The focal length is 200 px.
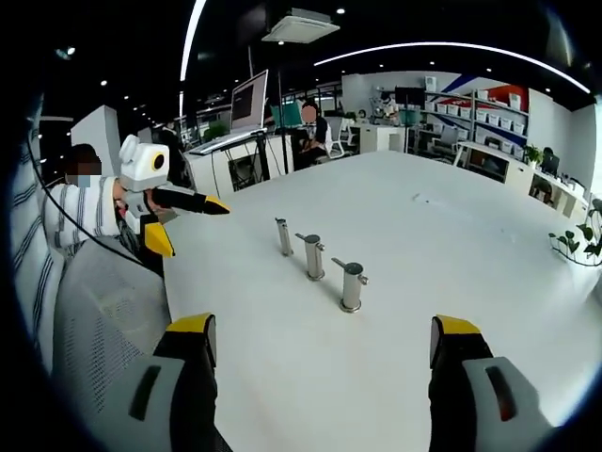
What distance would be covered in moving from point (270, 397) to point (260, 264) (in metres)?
0.209

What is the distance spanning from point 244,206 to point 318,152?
2.135 metres

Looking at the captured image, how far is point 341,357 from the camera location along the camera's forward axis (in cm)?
17.4

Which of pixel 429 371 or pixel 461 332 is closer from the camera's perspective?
pixel 461 332

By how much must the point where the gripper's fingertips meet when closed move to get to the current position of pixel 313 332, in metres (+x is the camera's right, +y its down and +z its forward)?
(-0.005, 0.054, 0.078)

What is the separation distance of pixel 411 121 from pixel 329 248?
4280 mm

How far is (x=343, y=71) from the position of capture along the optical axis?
186.27 inches

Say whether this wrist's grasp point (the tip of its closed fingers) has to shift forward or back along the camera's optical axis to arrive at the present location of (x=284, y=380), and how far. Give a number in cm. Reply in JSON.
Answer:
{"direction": "forward", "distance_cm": 2.9}

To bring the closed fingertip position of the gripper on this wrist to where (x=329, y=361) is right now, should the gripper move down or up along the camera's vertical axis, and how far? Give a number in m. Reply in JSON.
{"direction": "down", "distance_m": 0.073}

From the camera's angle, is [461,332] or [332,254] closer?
[461,332]

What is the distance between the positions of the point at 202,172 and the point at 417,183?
1967mm

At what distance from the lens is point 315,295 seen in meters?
0.251

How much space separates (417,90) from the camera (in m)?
2.710

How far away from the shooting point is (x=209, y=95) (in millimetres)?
3629

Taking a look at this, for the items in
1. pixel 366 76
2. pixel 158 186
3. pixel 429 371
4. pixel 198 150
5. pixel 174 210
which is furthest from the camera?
pixel 366 76

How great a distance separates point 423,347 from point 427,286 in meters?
0.095

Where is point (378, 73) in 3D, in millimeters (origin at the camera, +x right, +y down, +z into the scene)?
(1894, -4599, 4290)

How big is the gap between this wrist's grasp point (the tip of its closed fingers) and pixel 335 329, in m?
0.097

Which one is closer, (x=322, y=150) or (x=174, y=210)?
(x=174, y=210)

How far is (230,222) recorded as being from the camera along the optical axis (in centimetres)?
44.0

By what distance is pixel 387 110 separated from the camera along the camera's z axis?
12.111 feet

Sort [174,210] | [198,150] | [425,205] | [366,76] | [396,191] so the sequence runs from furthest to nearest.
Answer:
[366,76], [198,150], [396,191], [425,205], [174,210]

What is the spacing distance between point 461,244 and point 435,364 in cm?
32.5

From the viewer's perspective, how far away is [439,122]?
3827mm

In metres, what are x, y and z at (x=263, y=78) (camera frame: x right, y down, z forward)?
(-0.189, -0.568, 0.569)

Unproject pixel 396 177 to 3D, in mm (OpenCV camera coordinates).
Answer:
(283, -181, 628)

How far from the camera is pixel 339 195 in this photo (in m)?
0.519
